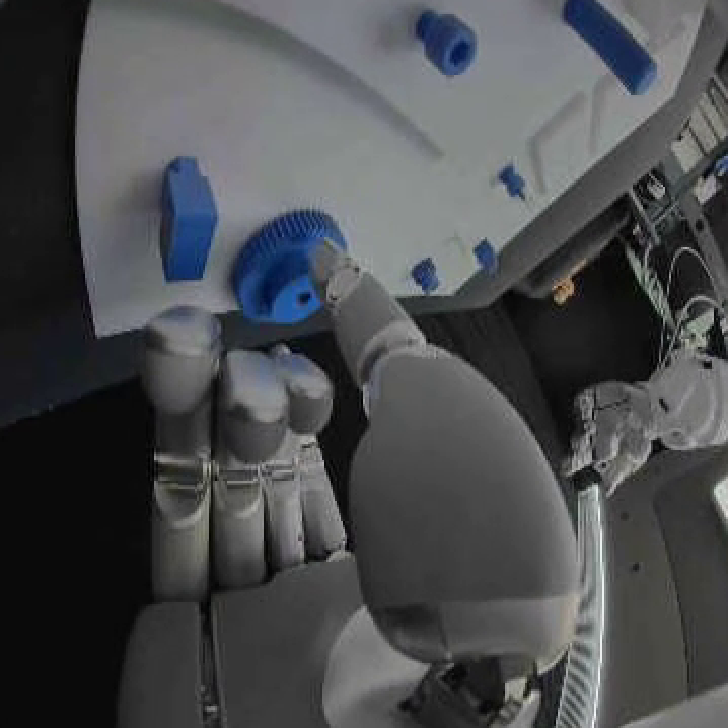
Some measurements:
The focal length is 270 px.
How far off is the blue gear seen at (286, 264) from whoever took this picture?
A: 8.2 in
B: 4.7 in
B
I'd like the distance from the camera to the spot at (420, 185).
A: 10.3 in
B: 3.3 in
C: 5.8 in
D: 1.9 in
C
What's the distance to the spot at (189, 272) from the camera position?
A: 2.8 in
B: 4.9 in
A
I want to know how far the spot at (400, 185) is from the camera.
A: 2.5 in
B: 26.6 in
C: 5.5 in
D: 12.1 in
C
What's the depth to the spot at (540, 193)?
A: 9.2 in
B: 4.9 in
C: 2.6 in
D: 17.4 in
A
What depth would a depth sensor at the camera report for the spot at (487, 114)?
A: 2.1 in
B: 4.5 in
B
Depth ordering question: the spot at (574, 349) in front of the spot at (307, 100) relative to the camera?
A: No
B: Yes
A
Measure how far the spot at (400, 185) and the blue gear seen at (286, 264) are from each other.
A: 5.5 in
B: 2.9 in
B
